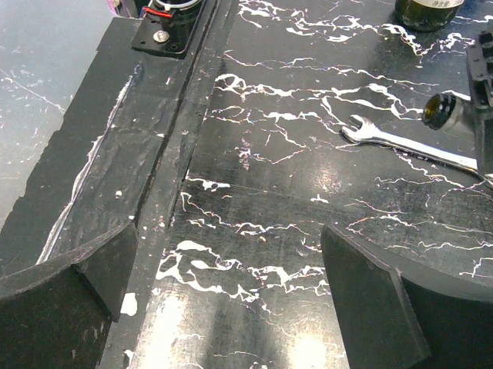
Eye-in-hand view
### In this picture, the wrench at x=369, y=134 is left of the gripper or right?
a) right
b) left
a

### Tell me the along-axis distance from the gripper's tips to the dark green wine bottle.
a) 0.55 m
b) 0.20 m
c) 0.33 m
c

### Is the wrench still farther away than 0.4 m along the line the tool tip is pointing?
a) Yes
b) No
b

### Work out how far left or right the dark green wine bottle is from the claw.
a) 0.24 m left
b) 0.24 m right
b

